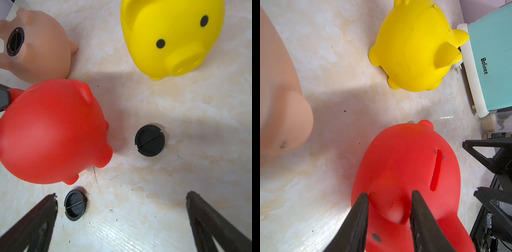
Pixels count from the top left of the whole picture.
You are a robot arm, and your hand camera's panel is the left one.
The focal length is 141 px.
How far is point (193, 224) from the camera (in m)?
0.089
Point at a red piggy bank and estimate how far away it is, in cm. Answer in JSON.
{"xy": [55, 130], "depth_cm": 11.9}
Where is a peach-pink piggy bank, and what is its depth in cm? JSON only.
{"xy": [42, 54], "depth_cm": 21.7}
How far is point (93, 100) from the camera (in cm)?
13.9
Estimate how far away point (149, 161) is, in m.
0.178
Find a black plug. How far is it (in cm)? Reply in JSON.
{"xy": [16, 41], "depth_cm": 22.0}
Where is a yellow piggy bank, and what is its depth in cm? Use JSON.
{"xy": [171, 33], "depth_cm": 12.3}
